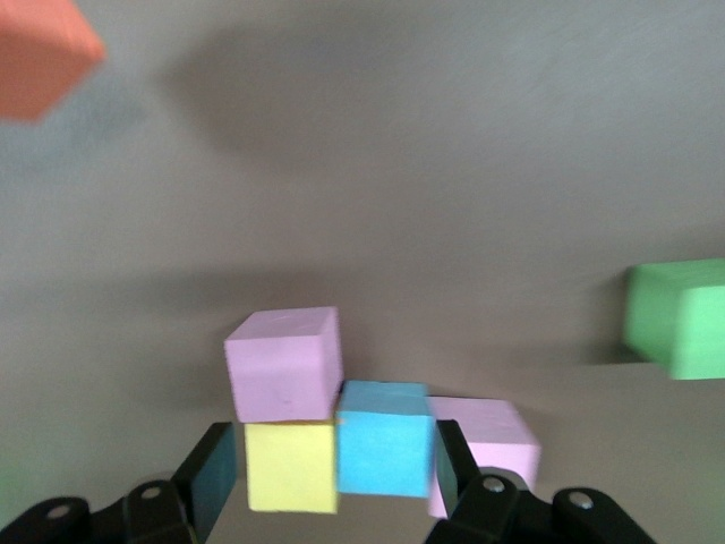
what is distance of the spot at pixel (x=189, y=322) to the camera
346mm

what is distance of the spot at pixel (x=564, y=58) to the camera
281mm

what is distance of the spot at pixel (x=324, y=524) to the camera
380mm

what is distance of the spot at pixel (x=228, y=303) to the camera
339mm

what is distance of the spot at pixel (x=406, y=300) to the camera
327mm

what is distance of the spot at pixel (x=559, y=461) to the camera
348mm

What distance is there between the spot at pixel (x=564, y=58) and the spot at pixel (x=324, y=524)?
406mm

Is the spot at pixel (x=164, y=54) more distant from the camera than 210mm? Reply YES or NO.
YES

